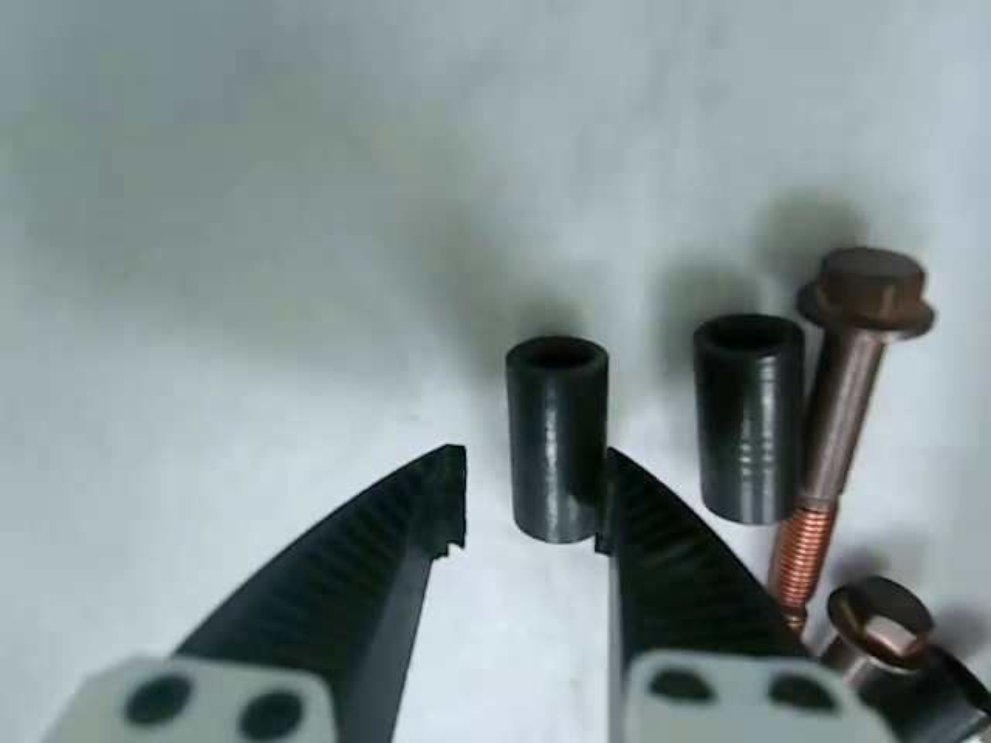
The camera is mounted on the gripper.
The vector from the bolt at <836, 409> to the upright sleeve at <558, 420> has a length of 4.9cm.
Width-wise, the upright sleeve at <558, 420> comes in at 1.7cm.
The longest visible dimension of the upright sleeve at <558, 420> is 3.8cm.
